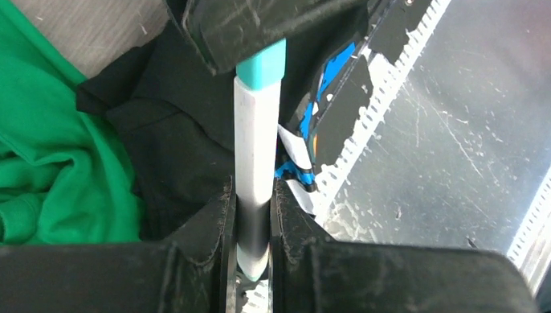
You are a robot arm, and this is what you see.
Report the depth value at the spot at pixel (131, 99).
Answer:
20.4 cm
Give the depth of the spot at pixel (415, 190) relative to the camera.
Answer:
43.3 cm
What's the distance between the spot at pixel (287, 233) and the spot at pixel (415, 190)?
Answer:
38.6 cm
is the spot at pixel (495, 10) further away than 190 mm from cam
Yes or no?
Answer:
yes
